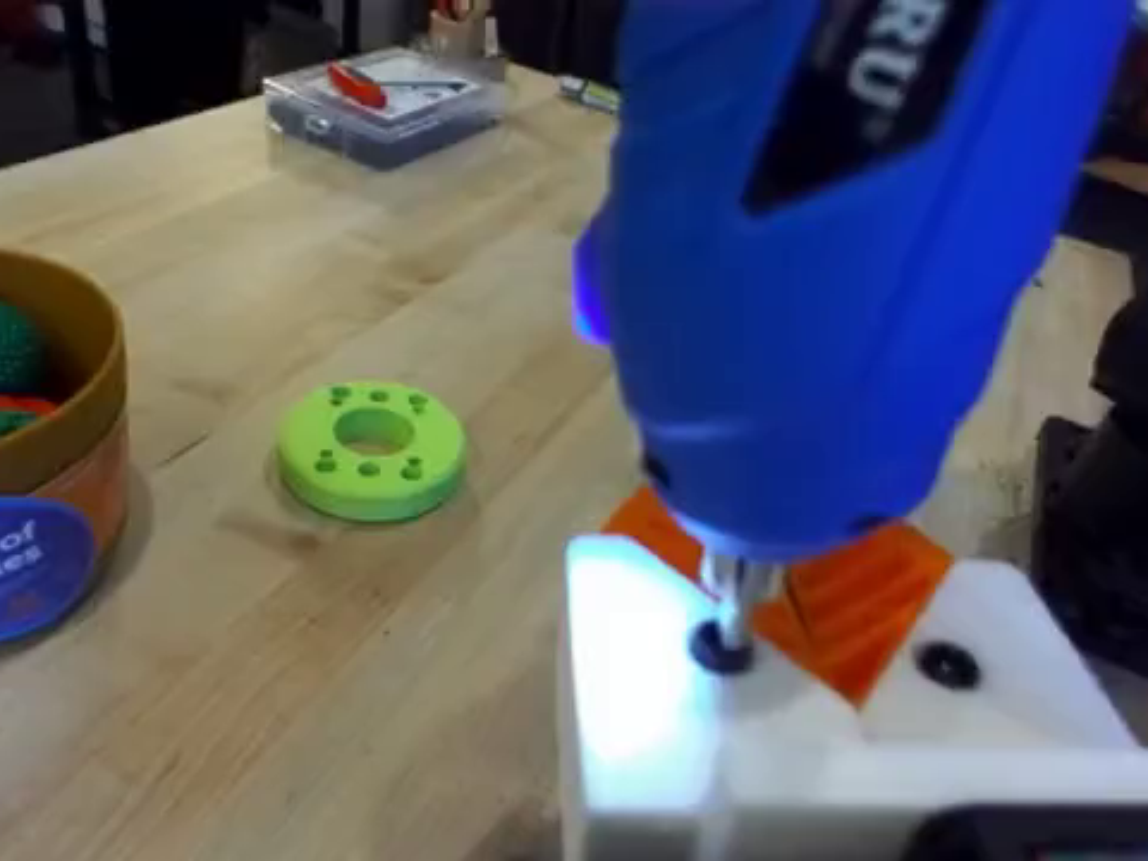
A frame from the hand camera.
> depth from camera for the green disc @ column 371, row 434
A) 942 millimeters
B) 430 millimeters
B) 430 millimeters
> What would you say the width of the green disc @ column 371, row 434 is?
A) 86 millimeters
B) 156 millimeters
A) 86 millimeters
